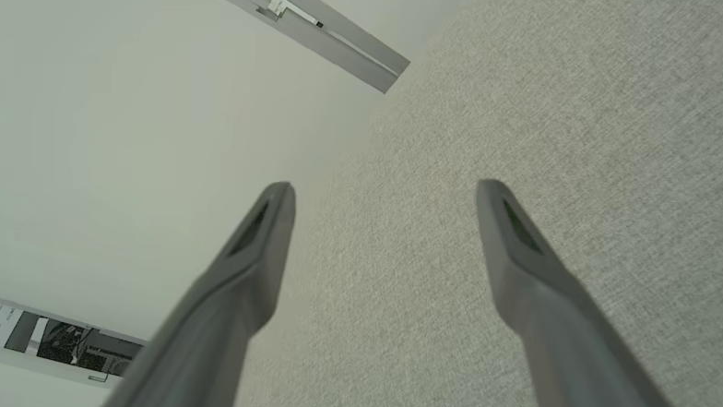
the surface at x=50, y=169 compared to the surface at x=37, y=32, nearer:
The surface at x=37, y=32.
range the surface at x=711, y=322 to the surface at x=694, y=126:
2.9 inches.
the surface at x=694, y=126 vs the surface at x=711, y=322 farther:
The surface at x=694, y=126.
depth to the surface at x=340, y=76:
31.0 inches.
the surface at x=606, y=285 to the surface at x=372, y=224 dist:
7.6 inches.
the surface at x=606, y=285 observed depth:
7.1 inches.
point-to-point distance the surface at x=340, y=76–the surface at x=50, y=169:
24.2 inches.
the surface at x=372, y=224 distance to camera:
13.9 inches.
